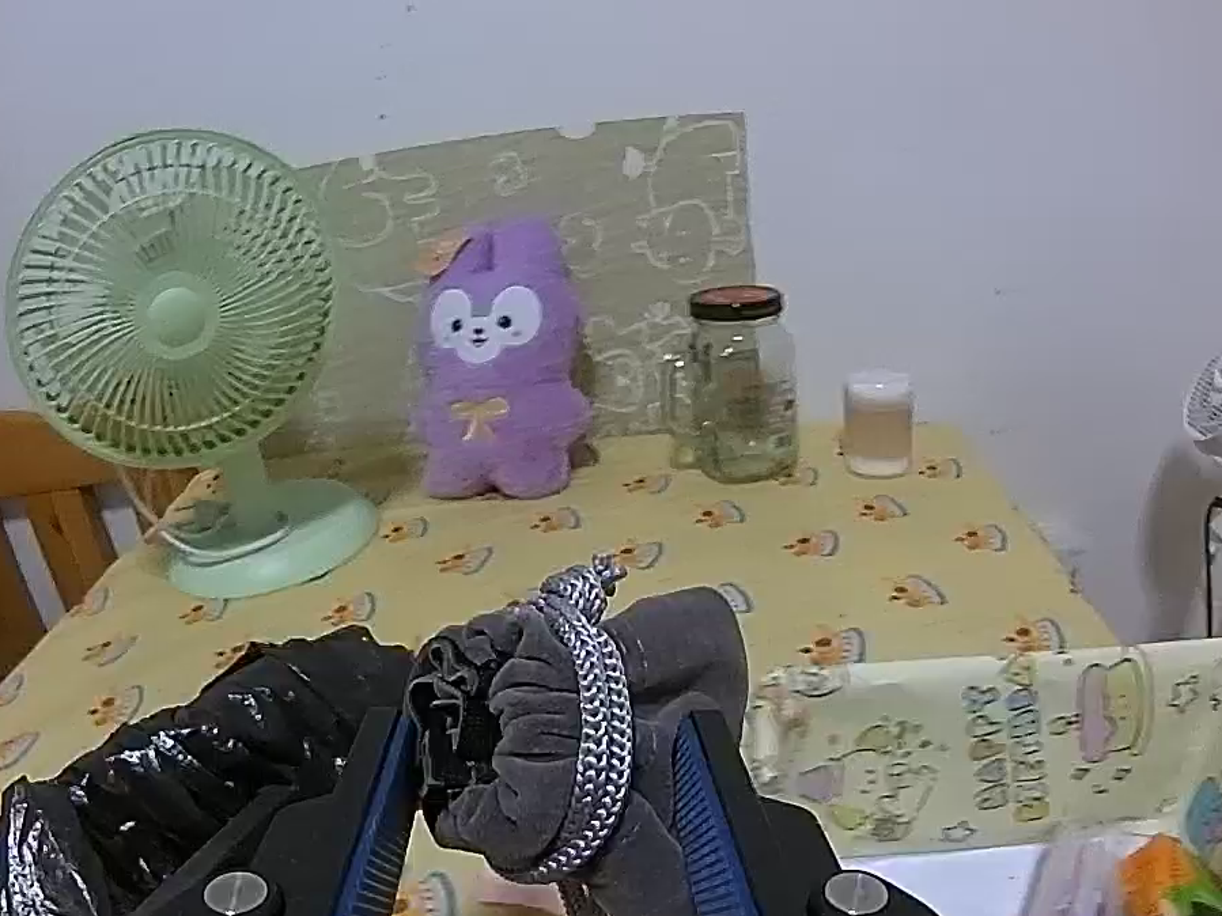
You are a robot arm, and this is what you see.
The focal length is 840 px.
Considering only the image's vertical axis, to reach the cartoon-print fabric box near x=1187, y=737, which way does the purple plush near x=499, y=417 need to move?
down

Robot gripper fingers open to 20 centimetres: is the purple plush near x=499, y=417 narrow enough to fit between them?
yes

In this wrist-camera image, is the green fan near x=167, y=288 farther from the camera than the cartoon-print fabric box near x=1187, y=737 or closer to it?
farther

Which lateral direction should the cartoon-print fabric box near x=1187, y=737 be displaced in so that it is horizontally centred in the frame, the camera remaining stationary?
left

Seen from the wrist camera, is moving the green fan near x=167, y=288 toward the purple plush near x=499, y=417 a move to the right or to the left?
right

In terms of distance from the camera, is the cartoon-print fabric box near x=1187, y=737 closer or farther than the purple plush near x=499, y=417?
closer

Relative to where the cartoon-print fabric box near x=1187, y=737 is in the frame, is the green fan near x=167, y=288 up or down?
up

